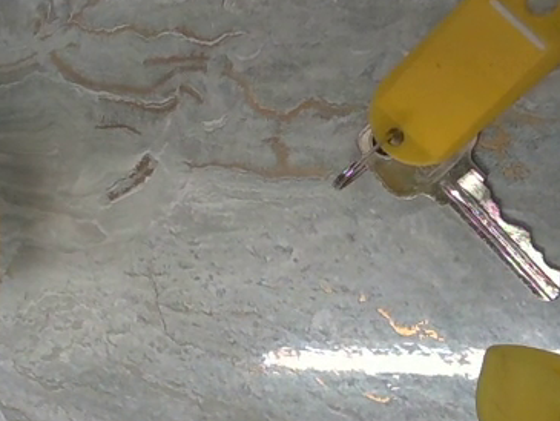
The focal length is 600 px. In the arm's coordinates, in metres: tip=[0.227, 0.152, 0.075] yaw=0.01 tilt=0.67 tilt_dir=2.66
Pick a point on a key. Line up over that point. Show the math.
Key: at (496, 222)
Spot straight below the gripper: (377, 267)
Offset right in the picture ≈ 0.026 m
Offset up in the picture ≈ 0.015 m
Picture right, in the arm's axes = (cos(yaw), sin(yaw)) = (cos(0.01), sin(0.01)) = (1.000, 0.010)
Picture up, in the arm's axes = (-sin(yaw), cos(yaw)) = (-0.010, 1.000)
Move = offset right × picture right + offset up × picture up = 0.026 × (1.000, 0.010) + 0.015 × (-0.010, 1.000) = (0.026, 0.015) m
Target = tip + move = (0.227, 0.152) + (0.026, 0.015) = (0.253, 0.167) m
Length of the move = √(0.026² + 0.015²) = 0.030 m
Already lined up (within 0.02 m)? 0.030 ≥ 0.02, so no
